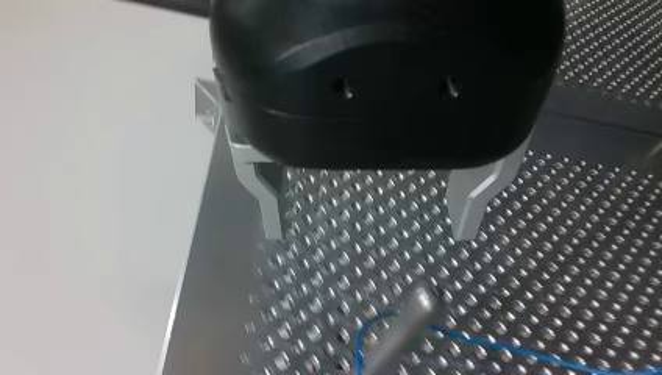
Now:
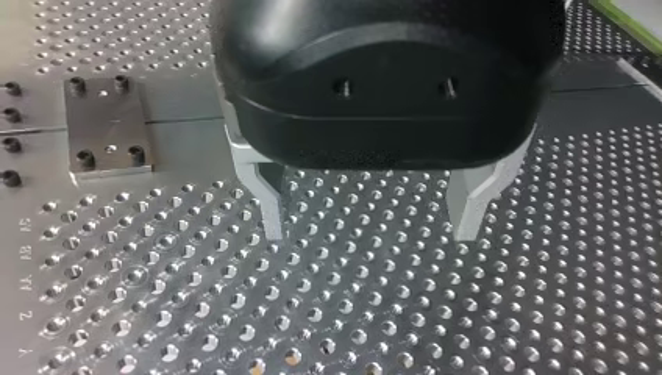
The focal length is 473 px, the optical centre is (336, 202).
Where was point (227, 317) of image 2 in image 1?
[381, 209]
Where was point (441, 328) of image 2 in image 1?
[522, 272]
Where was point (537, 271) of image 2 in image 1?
[616, 266]
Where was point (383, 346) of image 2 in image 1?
[477, 265]
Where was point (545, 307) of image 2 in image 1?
[611, 291]
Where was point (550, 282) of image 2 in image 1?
[623, 277]
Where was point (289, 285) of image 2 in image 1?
[426, 205]
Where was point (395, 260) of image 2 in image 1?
[505, 218]
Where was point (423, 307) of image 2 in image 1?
[515, 254]
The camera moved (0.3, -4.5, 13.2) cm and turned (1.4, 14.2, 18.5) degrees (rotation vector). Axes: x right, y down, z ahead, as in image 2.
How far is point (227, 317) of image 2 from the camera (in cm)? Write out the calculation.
In image 1: (381, 209)
Lens distortion: small
With the camera's turn undone = (381, 209) rotated by (-1.4, -14.2, -18.5) degrees = (267, 225)
Shift in y = 225 − 317 = -92 px
Pixels from centre = 225 − 202 = 23 px
Depth = (focal length × move down − pixels from centre × move ahead) / shift = (473 × (-4.5) − 23 × 13.2) / (-92) = (-2128.5 − 303.6) / (-92) = -2432.1 / (-92) = 26.4 cm
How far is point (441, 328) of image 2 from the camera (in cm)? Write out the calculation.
In image 1: (522, 272)
Lens distortion: small
With the camera's turn undone = (522, 272) rotated by (-1.4, -14.2, -18.5) degrees = (412, 238)
Shift in y = 238 − 328 = -90 px
Pixels from centre = 238 − 202 = 36 px
Depth = (focal length × move down − pixels from centre × move ahead) / shift = (473 × (-4.5) − 36 × 13.2) / (-90) = (-2128.5 − 475.2) / (-90) = -2603.7 / (-90) = 28.9 cm
